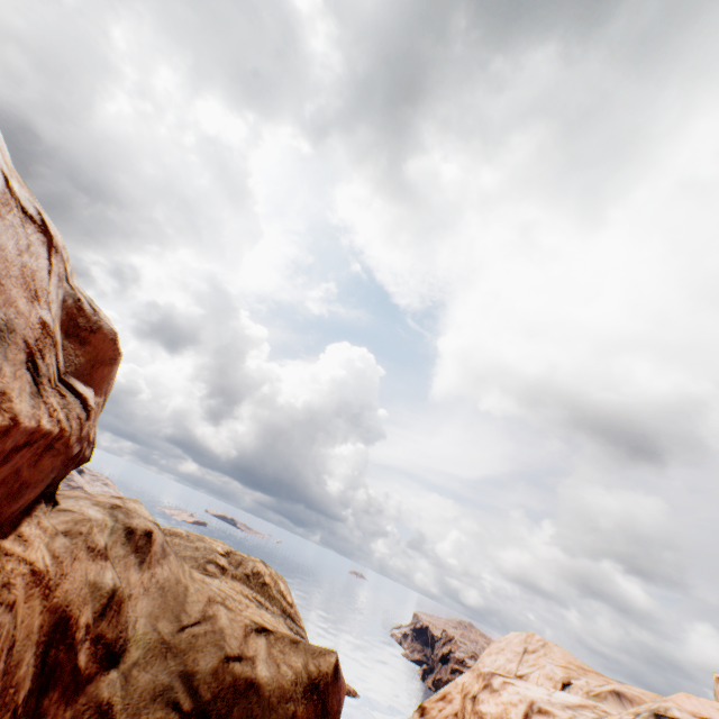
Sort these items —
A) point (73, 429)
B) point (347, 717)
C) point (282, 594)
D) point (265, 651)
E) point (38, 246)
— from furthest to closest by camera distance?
1. point (347, 717)
2. point (282, 594)
3. point (265, 651)
4. point (73, 429)
5. point (38, 246)

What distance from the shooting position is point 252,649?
682 cm

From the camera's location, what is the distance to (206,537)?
40.7 feet

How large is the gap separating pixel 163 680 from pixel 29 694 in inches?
80.9

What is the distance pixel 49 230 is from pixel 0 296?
6.82 ft

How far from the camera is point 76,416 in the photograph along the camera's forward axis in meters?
5.61

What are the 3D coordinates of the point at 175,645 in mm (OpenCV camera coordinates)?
(-3223, 5017, 6309)

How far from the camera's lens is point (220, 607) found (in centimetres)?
766

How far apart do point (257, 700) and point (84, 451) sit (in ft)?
18.0

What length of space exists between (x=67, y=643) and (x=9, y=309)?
438 cm

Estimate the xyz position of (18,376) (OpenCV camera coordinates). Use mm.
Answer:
(-3927, 201, 4141)

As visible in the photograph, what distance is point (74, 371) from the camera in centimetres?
643

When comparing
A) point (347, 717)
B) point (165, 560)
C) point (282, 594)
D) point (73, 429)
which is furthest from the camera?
point (347, 717)

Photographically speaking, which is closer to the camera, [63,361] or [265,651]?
[63,361]

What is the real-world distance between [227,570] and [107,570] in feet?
17.2

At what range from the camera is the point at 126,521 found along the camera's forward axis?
8023 mm

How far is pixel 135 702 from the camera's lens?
17.0 ft

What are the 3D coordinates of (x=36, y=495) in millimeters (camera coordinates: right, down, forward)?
(-4468, 1888, 4973)

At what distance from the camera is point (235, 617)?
759 cm

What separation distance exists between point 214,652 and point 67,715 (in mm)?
2232

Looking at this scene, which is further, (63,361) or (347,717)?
(347,717)

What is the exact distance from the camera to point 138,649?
19.5 ft

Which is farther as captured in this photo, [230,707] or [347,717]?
[347,717]
